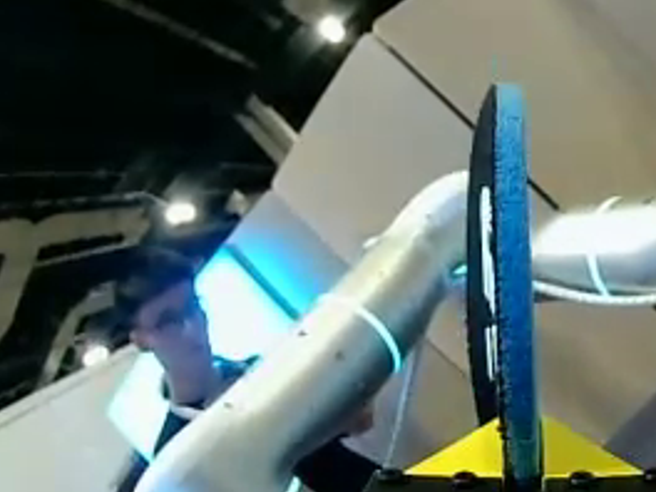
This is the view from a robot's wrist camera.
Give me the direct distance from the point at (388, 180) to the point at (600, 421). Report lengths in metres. 1.165 metres.
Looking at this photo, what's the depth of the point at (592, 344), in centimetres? 155.7 centimetres.
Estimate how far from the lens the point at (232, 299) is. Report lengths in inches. 79.6 inches.
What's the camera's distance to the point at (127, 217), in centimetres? 632.4 centimetres.
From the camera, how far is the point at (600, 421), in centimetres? 163.9 centimetres.
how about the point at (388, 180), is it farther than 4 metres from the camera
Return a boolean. False
